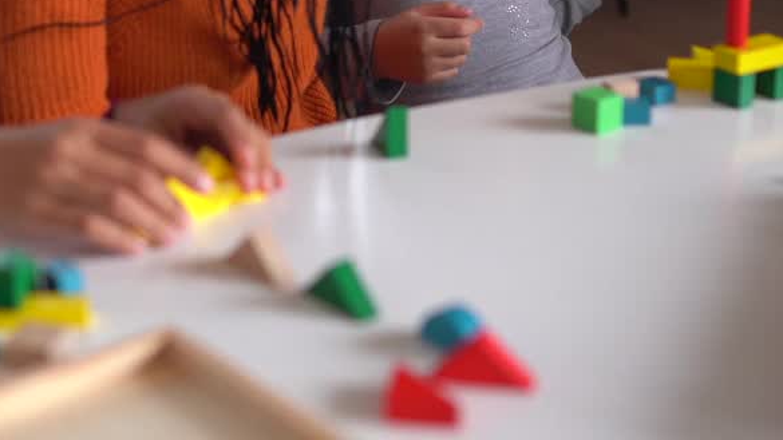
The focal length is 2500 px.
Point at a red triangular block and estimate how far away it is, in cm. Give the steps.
Pixel: (486, 365)
Edge pixels: (445, 360), (536, 379)
Apparent size = √((536 - 445)² + (379 - 360)²) = 93 px
Actual size ≈ 4.9 cm
Depth = focal length × actual size / apparent size = 2500 × 4.9 / 93 = 131.7 cm
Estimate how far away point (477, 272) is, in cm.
144.1
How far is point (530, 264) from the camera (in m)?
1.451
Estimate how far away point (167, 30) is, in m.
1.834
